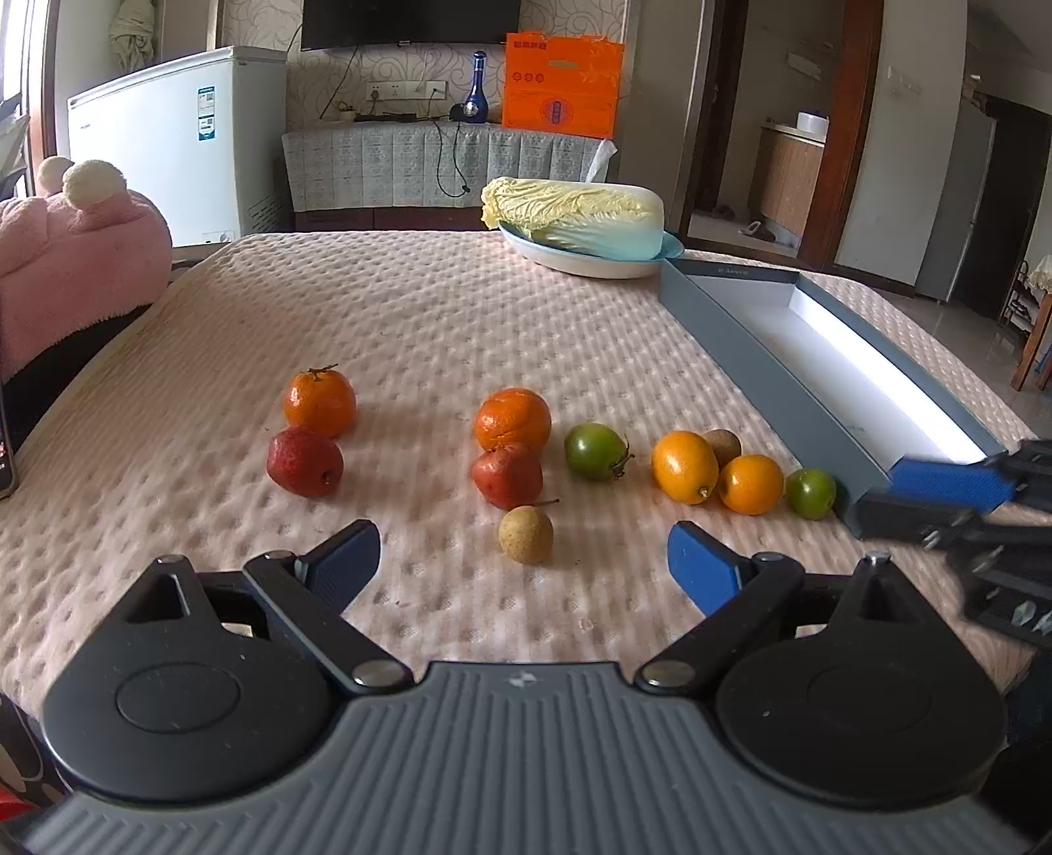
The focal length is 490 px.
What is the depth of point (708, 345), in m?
0.38
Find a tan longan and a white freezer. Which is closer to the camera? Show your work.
Tan longan: pixel (526, 535), depth ≈ 19.5 cm
White freezer: pixel (178, 139), depth ≈ 119.9 cm
Compare the depths: 19.5 < 119.9
Closer: tan longan
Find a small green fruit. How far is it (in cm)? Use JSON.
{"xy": [811, 494], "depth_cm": 22.3}
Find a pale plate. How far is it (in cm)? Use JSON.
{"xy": [578, 263], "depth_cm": 44.8}
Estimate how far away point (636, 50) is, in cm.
167.5
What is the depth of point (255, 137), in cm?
141.7
